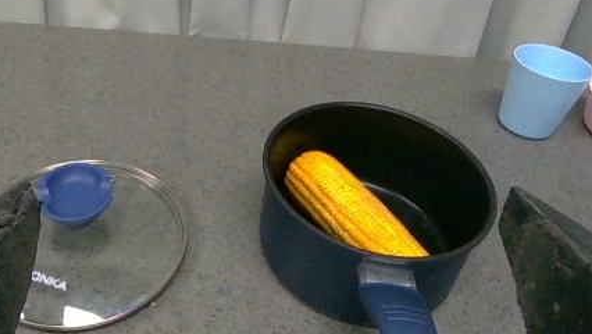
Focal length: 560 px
How far must the arm move sideways so the gripper is aligned with the corn (meters)?
Right 0.077 metres
What left-right and up-down translation of the end effector aligns it with the lid at <106, 260>, leaving depth alone (meters)?
Left 0.092 metres and down 0.249 metres
What's the lateral misalignment of the pot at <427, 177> relative to the jaws (meters)?
Right 0.167 metres
Would a 0.1 metres advance of the TCP along its approach vector fall short of the pot?
Yes
Question for the scene: gripper goes 0.4 metres ahead in its facing direction — is the lid at <106, 260> still beyond it?
No
How far to go forward till I'm level with the corn (meters)?
Roughly 0.252 metres
